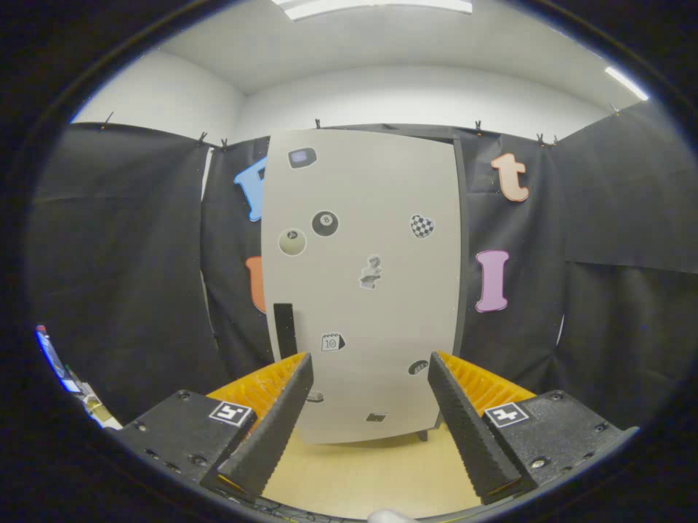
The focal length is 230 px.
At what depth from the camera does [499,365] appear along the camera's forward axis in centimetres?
91.4

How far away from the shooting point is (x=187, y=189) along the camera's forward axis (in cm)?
91.6

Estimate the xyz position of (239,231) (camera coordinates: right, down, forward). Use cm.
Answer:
(-55.0, -17.3, 107.5)

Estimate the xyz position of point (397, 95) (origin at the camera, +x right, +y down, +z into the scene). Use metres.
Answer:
(0.258, -1.149, 1.030)

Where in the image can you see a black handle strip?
[284,330]

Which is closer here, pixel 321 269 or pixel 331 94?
pixel 321 269

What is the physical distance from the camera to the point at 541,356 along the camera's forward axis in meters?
0.84

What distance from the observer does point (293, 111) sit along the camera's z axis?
1.15 m

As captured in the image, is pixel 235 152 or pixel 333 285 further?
pixel 235 152

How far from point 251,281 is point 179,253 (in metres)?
0.41

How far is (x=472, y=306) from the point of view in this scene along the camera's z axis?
0.96 m

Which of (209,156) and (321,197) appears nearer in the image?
(321,197)

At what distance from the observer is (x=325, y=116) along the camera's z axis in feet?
3.66

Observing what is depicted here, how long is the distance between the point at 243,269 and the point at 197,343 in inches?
19.60

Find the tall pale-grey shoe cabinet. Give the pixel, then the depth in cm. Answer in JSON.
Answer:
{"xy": [361, 282], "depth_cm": 38.8}

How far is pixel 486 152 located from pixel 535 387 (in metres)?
1.57

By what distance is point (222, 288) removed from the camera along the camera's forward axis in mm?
1057

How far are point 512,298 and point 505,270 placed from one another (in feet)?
0.55

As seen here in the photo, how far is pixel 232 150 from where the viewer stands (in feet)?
3.60
